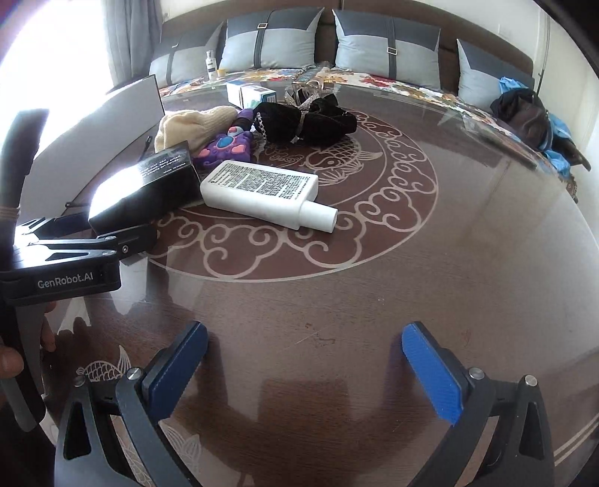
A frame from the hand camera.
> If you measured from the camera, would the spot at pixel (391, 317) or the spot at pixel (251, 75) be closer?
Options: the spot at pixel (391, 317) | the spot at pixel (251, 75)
the spot at pixel (391, 317)
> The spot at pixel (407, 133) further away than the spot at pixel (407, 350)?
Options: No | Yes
Yes
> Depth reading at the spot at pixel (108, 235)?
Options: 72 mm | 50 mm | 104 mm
104 mm
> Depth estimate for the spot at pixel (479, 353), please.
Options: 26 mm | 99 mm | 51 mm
99 mm
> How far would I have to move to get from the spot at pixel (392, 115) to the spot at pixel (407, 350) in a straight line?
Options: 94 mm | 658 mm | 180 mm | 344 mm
344 mm
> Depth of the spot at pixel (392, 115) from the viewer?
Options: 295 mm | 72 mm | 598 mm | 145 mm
295 mm
